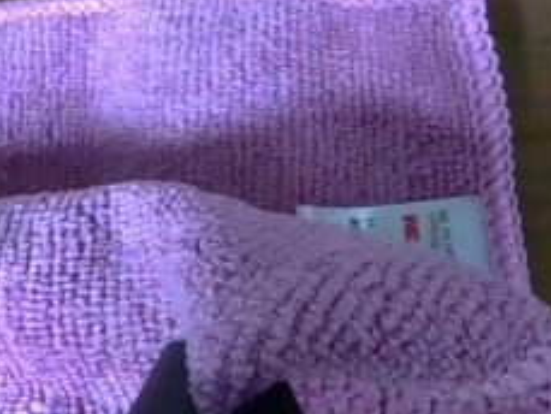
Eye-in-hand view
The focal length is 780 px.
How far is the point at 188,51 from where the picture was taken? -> 5.4 in.
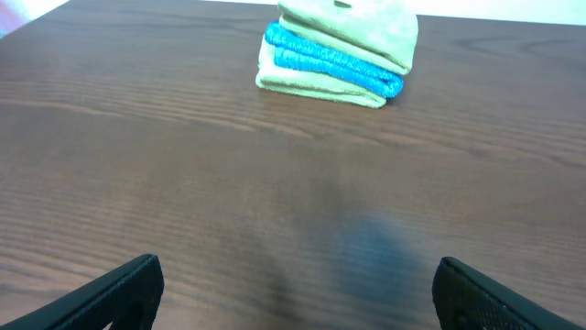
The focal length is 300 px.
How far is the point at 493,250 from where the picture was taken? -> 9.1 in.
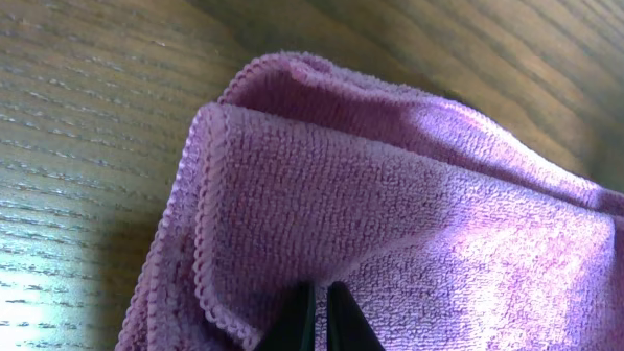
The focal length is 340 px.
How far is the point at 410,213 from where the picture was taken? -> 3.9 in.
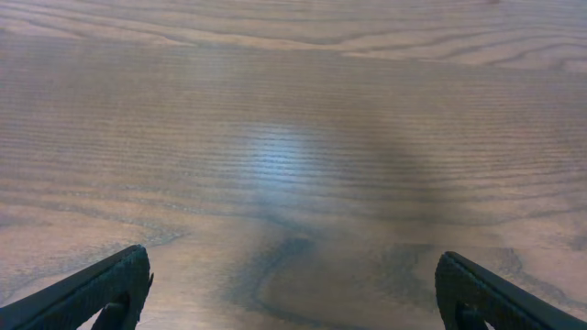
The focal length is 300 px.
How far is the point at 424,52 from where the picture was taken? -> 11.7 in.
